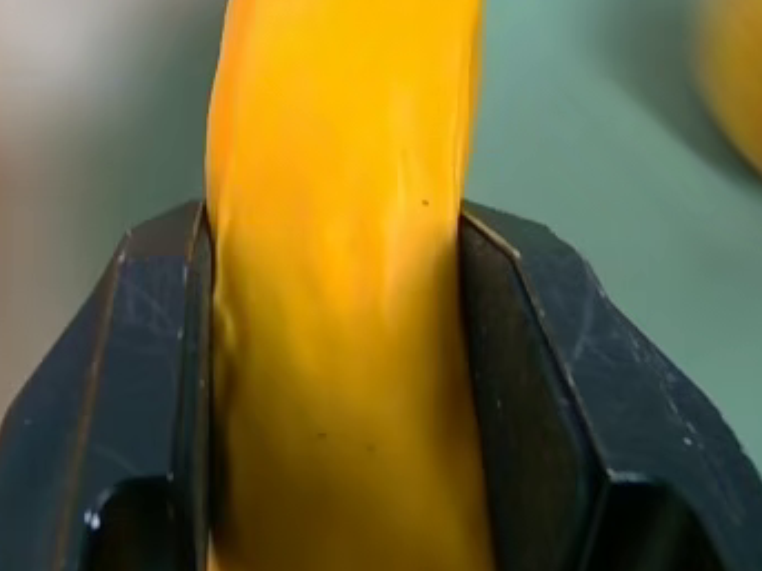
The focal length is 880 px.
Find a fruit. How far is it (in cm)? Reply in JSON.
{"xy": [352, 538], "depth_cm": 7.3}
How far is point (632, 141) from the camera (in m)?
0.175
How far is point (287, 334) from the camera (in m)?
0.078
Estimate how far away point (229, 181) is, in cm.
8.5
